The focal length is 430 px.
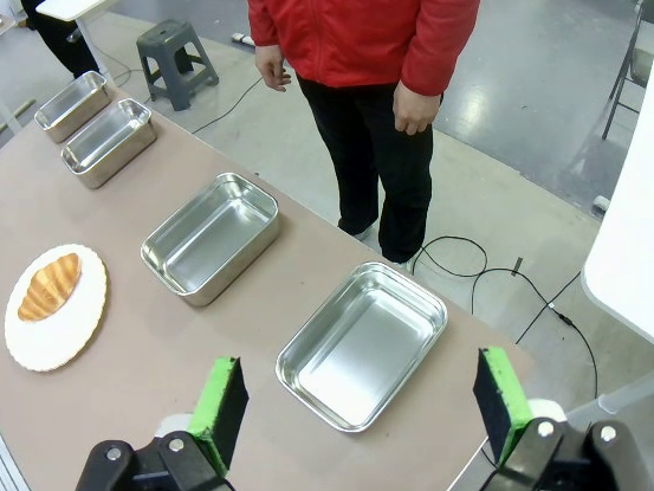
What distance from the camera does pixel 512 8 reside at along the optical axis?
8.274 ft

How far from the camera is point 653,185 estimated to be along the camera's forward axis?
0.590 metres

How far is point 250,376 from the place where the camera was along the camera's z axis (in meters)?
0.507

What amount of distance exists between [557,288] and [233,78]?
2.046m

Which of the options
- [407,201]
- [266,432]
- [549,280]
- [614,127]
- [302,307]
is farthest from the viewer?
[614,127]

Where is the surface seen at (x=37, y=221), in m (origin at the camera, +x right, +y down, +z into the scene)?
(-0.566, -0.046, 0.702)

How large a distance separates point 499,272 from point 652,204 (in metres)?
0.949

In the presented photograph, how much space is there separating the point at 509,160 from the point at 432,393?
158.6 centimetres

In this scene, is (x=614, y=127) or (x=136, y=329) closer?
(x=136, y=329)

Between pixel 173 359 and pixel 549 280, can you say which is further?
pixel 549 280

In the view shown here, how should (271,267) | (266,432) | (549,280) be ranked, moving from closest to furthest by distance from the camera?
(266,432) → (271,267) → (549,280)

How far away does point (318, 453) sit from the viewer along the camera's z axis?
0.447 metres

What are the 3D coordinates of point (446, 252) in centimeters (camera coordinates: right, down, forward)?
(44.9, 2.7, 157.0)

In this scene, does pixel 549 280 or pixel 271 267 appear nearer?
pixel 271 267

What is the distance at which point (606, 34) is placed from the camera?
2.301m

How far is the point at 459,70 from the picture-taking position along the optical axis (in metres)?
2.174

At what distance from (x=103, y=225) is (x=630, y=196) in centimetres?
89.6

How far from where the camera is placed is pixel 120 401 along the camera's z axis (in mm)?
501

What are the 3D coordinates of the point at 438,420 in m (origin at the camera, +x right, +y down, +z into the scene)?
(0.126, 0.201, 0.451)

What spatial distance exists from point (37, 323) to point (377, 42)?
0.738 m

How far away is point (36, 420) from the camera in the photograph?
1.613 ft

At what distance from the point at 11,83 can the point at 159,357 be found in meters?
3.637

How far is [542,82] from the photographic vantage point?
2.058 m
